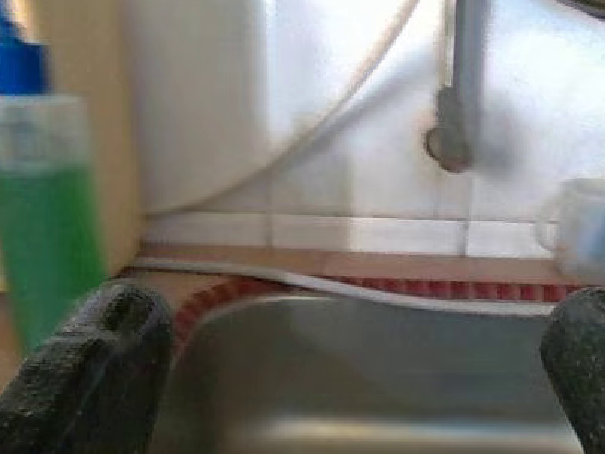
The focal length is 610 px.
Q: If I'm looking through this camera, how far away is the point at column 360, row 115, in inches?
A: 21.1 in
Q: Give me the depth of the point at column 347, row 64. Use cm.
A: 52.5 cm
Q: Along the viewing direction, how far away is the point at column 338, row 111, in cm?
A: 53.7 cm
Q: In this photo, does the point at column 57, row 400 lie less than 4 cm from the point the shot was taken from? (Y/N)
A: N
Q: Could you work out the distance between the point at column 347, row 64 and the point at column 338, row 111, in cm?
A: 3.9 cm
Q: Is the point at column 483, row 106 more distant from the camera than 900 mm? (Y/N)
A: N
